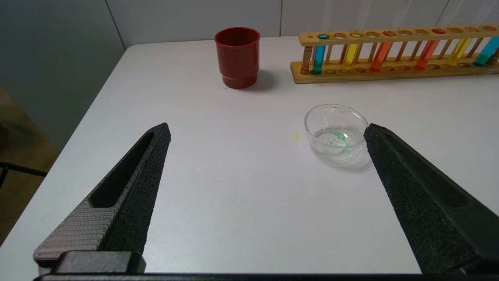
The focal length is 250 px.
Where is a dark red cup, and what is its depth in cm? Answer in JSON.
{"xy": [232, 71], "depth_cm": 46.2}
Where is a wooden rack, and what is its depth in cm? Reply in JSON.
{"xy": [397, 67], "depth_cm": 49.3}
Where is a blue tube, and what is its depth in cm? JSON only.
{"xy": [484, 53], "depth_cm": 48.6}
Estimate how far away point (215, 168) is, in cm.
35.6
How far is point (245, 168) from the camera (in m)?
0.353
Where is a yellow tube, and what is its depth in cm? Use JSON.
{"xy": [460, 48], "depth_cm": 46.7}
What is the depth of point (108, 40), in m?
0.646
